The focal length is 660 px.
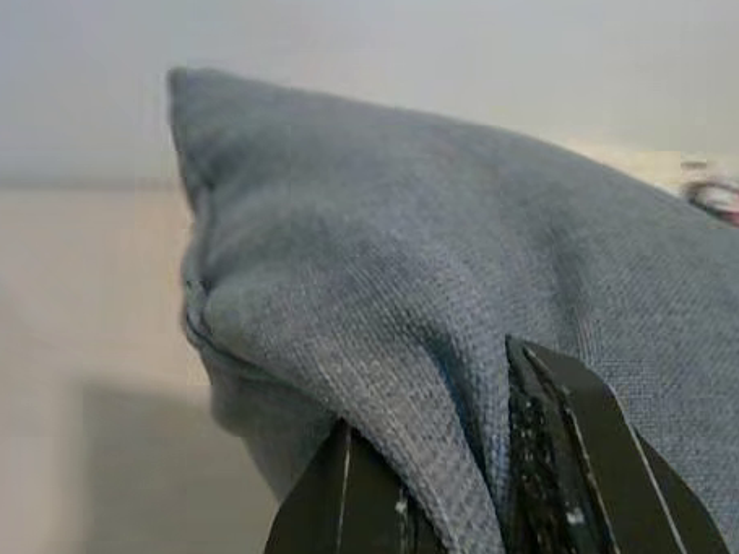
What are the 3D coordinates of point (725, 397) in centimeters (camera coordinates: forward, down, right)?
(11.1, 2.1, 6.1)

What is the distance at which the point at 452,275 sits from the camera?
94 millimetres

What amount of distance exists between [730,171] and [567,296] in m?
1.122

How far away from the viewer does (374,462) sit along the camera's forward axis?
2.84 inches

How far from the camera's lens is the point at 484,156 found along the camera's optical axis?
0.175 m

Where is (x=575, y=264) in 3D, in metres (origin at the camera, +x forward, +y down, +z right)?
(0.130, -0.002, 0.041)

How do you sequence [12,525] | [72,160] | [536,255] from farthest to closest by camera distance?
[72,160] → [12,525] → [536,255]

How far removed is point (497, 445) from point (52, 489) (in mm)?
495

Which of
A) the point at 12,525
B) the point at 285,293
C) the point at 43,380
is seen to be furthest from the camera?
the point at 43,380

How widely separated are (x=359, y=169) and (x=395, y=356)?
0.284 ft

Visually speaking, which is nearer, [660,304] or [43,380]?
[660,304]

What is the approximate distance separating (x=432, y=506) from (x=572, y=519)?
0.014m

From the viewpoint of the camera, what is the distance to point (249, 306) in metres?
0.109

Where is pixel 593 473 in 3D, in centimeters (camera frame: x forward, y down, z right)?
(6.5, 2.0, 2.3)

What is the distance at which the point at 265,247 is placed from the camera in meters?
0.132

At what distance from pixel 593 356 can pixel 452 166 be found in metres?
0.067

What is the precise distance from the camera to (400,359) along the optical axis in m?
0.082

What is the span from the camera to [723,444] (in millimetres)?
103

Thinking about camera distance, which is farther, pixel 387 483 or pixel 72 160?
pixel 72 160

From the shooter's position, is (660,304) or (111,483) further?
(111,483)

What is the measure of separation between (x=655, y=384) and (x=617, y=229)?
0.133 ft

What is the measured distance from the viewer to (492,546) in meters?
0.067

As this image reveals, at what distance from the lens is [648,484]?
0.065 metres
